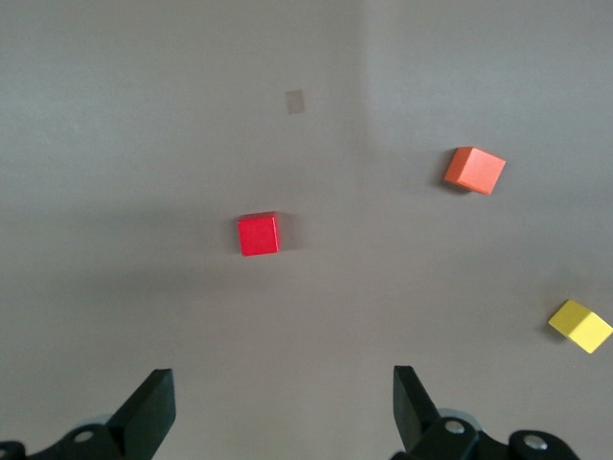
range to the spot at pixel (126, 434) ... 114 millimeters
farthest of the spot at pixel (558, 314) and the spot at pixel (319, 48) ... The spot at pixel (558, 314)
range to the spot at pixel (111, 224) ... 523 millimeters
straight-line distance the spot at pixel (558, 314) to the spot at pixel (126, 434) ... 635 millimeters
